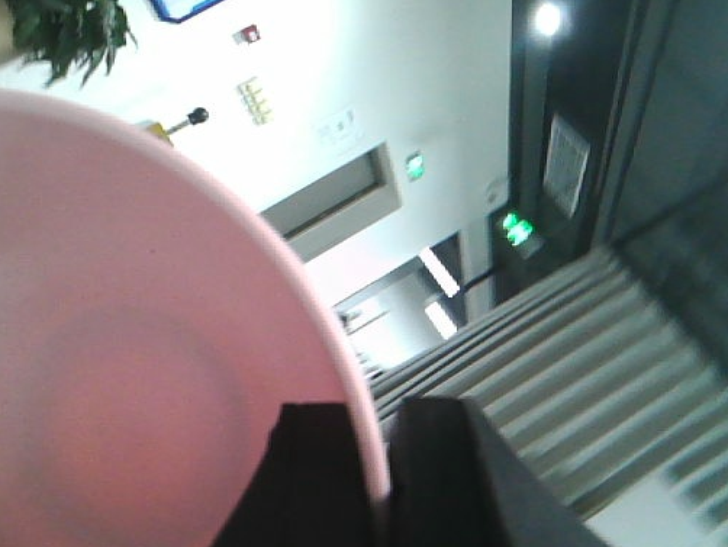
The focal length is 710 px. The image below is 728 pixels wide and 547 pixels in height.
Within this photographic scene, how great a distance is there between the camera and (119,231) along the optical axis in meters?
0.150

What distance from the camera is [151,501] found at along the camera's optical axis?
0.165 meters

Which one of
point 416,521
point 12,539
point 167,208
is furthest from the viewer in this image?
point 12,539

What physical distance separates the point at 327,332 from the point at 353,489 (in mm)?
25

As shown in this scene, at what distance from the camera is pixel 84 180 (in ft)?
0.450

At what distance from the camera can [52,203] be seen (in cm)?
14.4

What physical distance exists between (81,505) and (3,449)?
0.073 feet

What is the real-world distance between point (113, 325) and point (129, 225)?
29 mm

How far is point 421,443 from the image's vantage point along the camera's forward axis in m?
0.100

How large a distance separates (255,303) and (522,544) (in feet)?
0.282

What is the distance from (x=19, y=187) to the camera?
5.51 inches

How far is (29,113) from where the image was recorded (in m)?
0.119

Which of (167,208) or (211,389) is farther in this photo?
(211,389)

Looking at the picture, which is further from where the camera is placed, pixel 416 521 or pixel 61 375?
pixel 61 375

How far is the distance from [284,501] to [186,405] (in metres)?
0.087

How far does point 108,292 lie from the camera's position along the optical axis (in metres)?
0.162

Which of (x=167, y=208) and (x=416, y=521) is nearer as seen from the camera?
(x=416, y=521)

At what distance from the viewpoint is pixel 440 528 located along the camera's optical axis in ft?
0.275

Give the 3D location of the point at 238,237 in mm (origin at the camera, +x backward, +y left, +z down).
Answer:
(-132, 23, -7)

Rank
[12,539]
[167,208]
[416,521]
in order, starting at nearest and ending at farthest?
[416,521] < [167,208] < [12,539]

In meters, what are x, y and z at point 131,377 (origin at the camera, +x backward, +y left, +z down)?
(-0.168, 0.054, 0.024)

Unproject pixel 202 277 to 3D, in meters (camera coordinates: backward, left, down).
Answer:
(-0.155, 0.035, 0.001)

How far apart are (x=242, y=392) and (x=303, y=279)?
2.50 inches
